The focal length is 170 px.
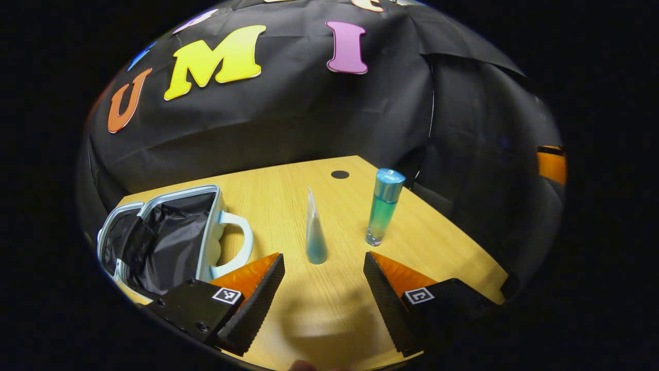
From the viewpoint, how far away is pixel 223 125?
14.93 inches

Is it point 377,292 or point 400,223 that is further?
point 400,223

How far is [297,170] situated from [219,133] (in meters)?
0.283

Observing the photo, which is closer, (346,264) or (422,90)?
(346,264)

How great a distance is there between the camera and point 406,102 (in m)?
0.505

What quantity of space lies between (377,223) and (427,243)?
12.5 centimetres

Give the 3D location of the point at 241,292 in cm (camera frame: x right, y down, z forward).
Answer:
(-5.1, 7.0, 6.6)

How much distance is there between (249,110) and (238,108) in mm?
37

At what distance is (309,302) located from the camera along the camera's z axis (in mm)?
167

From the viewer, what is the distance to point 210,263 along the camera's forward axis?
16.3 centimetres

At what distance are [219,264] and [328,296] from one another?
18.4 cm

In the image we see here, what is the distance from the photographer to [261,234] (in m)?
0.271

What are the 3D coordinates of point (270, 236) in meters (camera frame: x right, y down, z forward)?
(-0.106, 0.101, 0.268)

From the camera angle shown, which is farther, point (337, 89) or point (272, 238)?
point (337, 89)

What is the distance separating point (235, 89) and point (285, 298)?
22.15 inches

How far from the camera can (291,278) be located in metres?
0.200

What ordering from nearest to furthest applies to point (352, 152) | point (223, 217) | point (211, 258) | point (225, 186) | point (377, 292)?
point (377, 292) → point (211, 258) → point (223, 217) → point (225, 186) → point (352, 152)

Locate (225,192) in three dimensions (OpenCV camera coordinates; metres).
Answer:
(-0.285, 0.017, 0.383)

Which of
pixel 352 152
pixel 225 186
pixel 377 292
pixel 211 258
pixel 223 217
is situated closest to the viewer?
pixel 377 292

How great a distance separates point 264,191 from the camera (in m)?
0.389

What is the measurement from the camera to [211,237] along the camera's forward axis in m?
0.192

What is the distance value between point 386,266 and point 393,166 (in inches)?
24.79

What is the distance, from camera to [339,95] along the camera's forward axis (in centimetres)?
44.6
